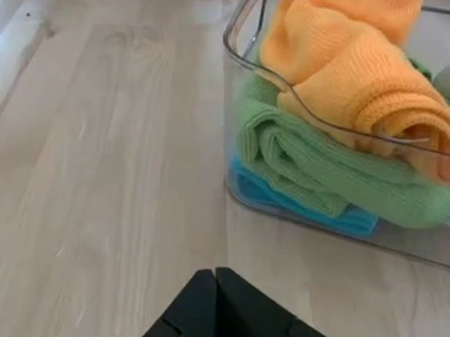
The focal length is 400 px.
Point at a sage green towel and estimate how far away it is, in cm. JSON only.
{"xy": [331, 177], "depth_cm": 21.4}
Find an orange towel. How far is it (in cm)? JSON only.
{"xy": [336, 32], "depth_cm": 19.4}
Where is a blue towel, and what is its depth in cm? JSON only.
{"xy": [356, 222], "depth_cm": 24.1}
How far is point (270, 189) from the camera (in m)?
0.245
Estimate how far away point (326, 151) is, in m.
0.203
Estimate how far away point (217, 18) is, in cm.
44.2
